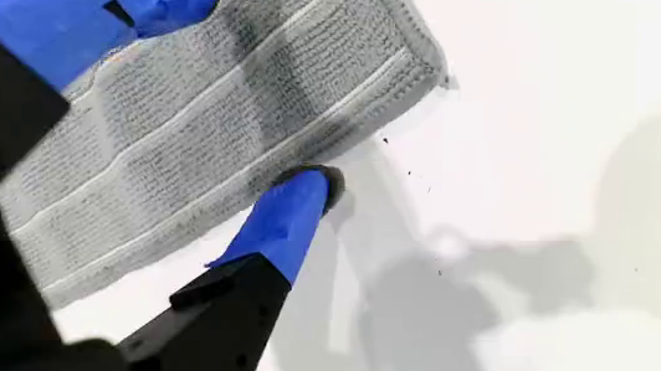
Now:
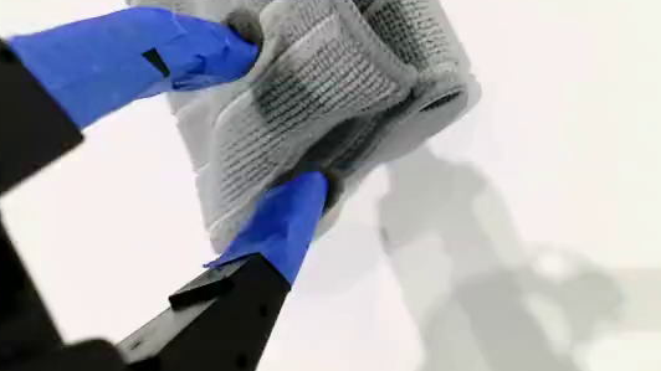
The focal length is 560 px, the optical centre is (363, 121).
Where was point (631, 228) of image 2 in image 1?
hidden
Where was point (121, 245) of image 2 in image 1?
out of view
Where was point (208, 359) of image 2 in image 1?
on the gripper
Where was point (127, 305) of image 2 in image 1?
out of view
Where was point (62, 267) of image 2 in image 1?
out of view
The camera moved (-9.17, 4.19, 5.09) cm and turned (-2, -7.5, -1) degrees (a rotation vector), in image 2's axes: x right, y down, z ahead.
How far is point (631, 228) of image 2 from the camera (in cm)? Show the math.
In image 1: hidden, so can't triangulate
Estimated depth ≈ 15.0 cm
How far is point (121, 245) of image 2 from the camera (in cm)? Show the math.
In image 1: out of view, so can't triangulate
Estimated depth ≈ 27.9 cm
